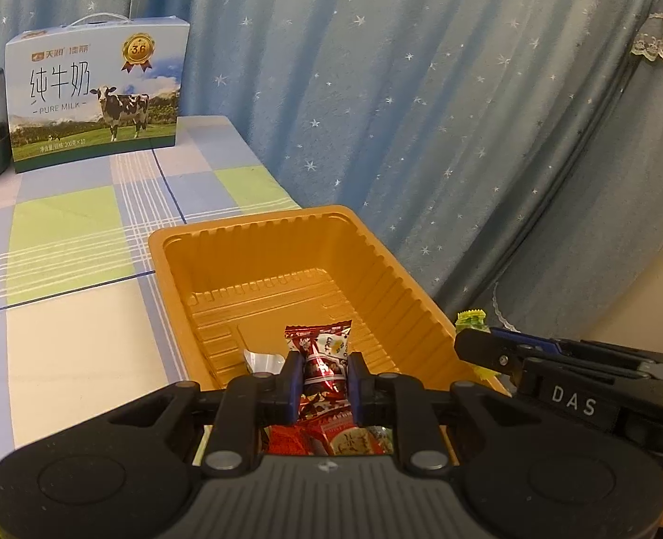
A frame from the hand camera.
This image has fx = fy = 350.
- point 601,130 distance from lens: 79.6 centimetres
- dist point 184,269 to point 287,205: 20.5 centimetres
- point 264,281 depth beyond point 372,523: 31.7 centimetres
